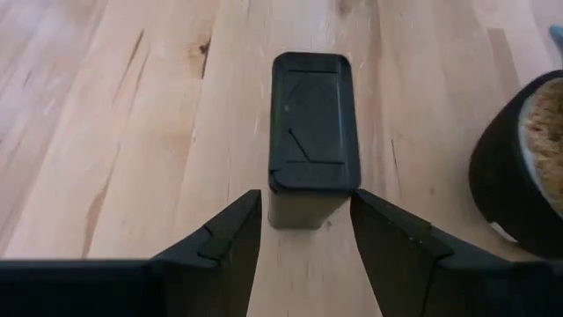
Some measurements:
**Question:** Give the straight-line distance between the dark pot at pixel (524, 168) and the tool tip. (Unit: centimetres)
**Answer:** Close to 9.5 centimetres.

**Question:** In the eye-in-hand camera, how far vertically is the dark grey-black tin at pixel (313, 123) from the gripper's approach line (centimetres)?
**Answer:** Go 3.2 centimetres up.

